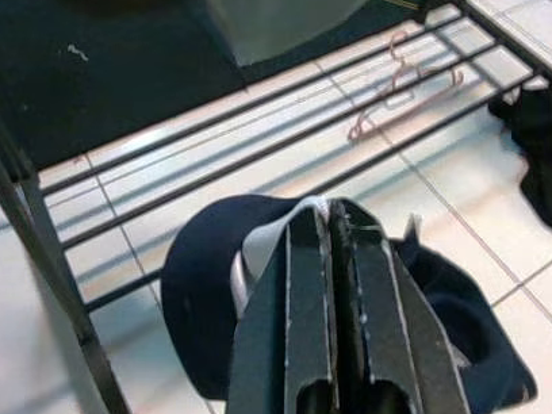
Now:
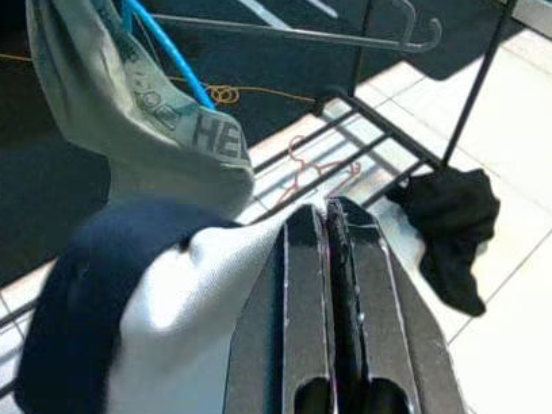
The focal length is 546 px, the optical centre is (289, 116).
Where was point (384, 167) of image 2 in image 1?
[488, 80]
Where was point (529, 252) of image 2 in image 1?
out of view
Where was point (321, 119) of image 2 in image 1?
[424, 26]
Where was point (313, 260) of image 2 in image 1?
on the gripper
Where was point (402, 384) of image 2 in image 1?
on the gripper
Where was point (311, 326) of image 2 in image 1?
on the gripper
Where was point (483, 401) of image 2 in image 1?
out of view
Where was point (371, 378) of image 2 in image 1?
on the gripper
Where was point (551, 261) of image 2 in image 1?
out of view
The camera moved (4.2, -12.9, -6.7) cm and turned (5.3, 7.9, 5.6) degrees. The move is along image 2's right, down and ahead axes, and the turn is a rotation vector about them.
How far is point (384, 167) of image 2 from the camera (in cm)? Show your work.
Same point in image 1: (488, 80)
Lens distortion: small
With the camera's turn undone = (488, 80) rotated by (-5.3, -7.9, -5.6) degrees = (404, 116)
Disparity in y = 116 − 167 = -51 px
Pixels from centre = 116 − 116 = 0 px
Depth = (focal length × move down − pixels from centre × move ahead) ÷ disparity = (546 × (-12.9) − 0 × (-6.7)) ÷ (-51) = (-7043.4 − 0) ÷ (-51) = -7043.4 ÷ (-51) = 138.1 cm
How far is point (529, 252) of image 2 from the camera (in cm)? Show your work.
Same point in image 1: out of view, so can't triangulate
Estimated depth ≈ 127.5 cm
